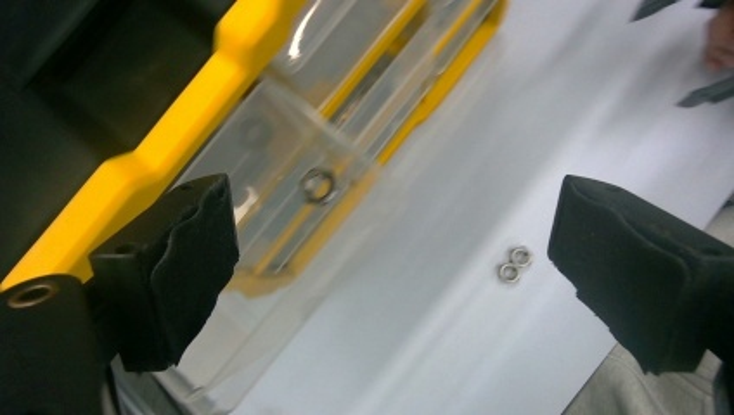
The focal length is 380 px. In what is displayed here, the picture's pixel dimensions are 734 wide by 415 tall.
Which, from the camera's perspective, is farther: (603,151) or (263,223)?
(603,151)

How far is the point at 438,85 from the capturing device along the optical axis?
1.406 feet

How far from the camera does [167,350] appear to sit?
70 millimetres

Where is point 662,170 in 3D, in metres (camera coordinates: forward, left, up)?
(0.409, -0.324, 0.041)

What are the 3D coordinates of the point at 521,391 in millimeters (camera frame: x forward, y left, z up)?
(396, -164, -195)

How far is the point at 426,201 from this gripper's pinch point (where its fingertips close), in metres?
0.332

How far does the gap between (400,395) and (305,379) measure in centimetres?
10.8

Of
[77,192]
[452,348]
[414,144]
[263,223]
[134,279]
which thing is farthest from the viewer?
[414,144]

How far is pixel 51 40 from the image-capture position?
0.146m

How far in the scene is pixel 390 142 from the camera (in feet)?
1.404

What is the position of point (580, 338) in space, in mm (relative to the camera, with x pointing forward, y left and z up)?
(396, -227, -138)

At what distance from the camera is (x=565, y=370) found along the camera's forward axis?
1.291 ft

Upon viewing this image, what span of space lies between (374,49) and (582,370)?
1.255ft

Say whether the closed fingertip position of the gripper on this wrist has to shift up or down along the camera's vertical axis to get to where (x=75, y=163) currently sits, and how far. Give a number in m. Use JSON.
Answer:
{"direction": "up", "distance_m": 0.019}

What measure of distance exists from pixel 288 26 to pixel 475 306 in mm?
355

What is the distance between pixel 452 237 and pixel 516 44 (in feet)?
0.812

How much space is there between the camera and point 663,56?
0.426 metres

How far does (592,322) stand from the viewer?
15.63 inches

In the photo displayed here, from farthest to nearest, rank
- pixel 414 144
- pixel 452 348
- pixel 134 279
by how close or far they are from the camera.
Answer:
pixel 414 144 → pixel 452 348 → pixel 134 279

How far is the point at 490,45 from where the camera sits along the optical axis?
45.5 centimetres

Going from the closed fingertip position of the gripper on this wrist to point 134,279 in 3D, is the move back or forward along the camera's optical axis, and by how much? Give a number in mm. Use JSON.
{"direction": "back", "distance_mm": 48}

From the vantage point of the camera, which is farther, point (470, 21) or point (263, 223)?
point (470, 21)

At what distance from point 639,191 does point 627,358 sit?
0.180 metres

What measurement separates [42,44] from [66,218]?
0.072 meters

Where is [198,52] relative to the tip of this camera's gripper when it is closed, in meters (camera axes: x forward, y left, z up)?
(0.037, 0.077, 0.064)

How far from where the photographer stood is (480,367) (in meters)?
0.404

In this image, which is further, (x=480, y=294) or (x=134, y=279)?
(x=480, y=294)
